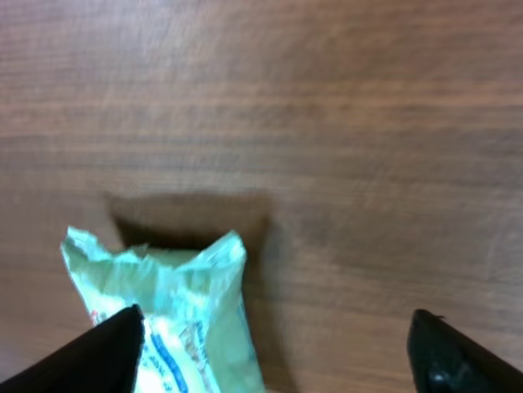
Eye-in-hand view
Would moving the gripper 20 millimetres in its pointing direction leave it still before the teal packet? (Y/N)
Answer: Y
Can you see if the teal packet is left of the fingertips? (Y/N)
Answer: Y
